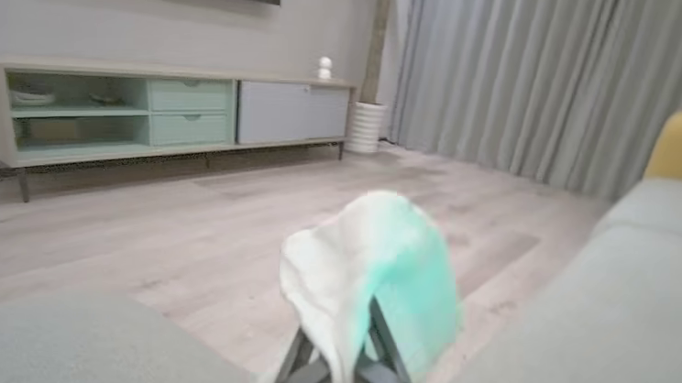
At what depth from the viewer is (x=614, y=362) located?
53.6 centimetres

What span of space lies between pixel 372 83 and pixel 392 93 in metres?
0.629

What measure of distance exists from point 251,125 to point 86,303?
77.61 inches

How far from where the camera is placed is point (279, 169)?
8.773 feet

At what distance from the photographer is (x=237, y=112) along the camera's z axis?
234.0 cm

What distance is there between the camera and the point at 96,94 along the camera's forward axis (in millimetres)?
2078

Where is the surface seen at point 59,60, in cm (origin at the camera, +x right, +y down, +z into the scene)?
(-114.0, -52.6, 191.6)

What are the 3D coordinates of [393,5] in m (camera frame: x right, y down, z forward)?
(0.387, -1.342, 3.593)

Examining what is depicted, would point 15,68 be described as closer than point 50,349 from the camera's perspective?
No

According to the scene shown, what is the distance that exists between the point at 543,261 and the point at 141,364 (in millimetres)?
1746

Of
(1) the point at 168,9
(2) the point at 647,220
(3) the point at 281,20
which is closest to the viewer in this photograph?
(2) the point at 647,220

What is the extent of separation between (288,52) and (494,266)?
1.893 meters

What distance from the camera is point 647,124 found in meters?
2.927

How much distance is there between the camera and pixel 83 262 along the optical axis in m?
1.343

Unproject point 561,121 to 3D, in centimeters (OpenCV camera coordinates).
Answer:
(151.9, -47.2, 323.5)

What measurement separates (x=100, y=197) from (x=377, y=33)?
2128mm

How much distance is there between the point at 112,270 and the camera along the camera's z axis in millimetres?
1309

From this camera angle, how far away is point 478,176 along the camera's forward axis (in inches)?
125.82

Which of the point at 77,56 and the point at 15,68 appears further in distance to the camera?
the point at 77,56

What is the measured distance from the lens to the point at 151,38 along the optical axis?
7.517ft

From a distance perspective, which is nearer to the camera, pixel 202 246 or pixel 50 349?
pixel 50 349

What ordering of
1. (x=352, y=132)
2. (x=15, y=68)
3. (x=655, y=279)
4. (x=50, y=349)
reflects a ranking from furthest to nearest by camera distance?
(x=352, y=132) > (x=15, y=68) > (x=655, y=279) > (x=50, y=349)

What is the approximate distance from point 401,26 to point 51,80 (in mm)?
2647
